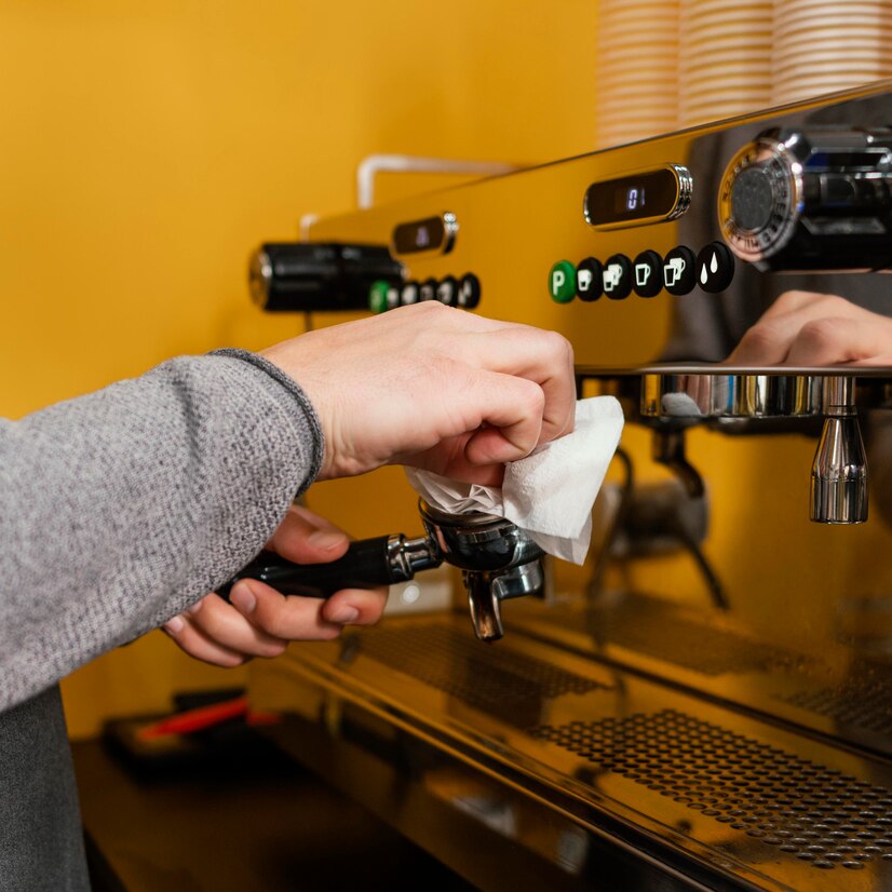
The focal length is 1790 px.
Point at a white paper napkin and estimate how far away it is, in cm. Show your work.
Location: (544, 483)
Opposite edges: (434, 507), (618, 444)
Span in pixels = sqrt((618 - 434)**2 + (507 - 444)**2) = 194 px
True span ~ 10.5 cm
Depth = focal length * true span / span in pixels = 1790 * 10.5 / 194 = 96.9 cm
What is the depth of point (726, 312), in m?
0.96
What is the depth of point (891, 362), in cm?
88.6
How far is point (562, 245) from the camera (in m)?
1.08
